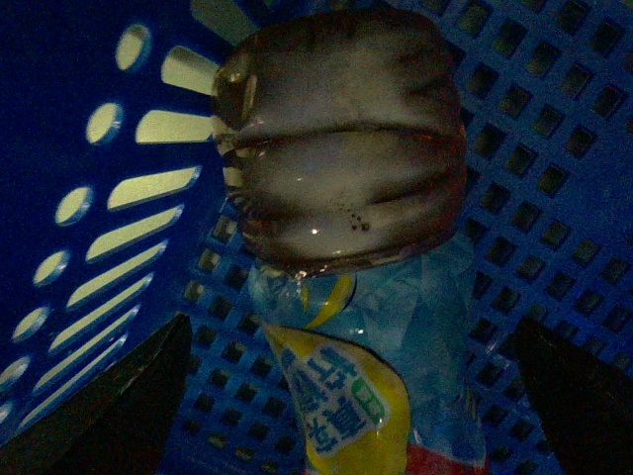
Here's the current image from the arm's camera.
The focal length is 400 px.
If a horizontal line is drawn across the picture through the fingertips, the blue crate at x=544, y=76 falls above it.
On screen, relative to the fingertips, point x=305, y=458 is lower.
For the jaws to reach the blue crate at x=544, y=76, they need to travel 7 cm to the right, 5 cm up and 7 cm forward.
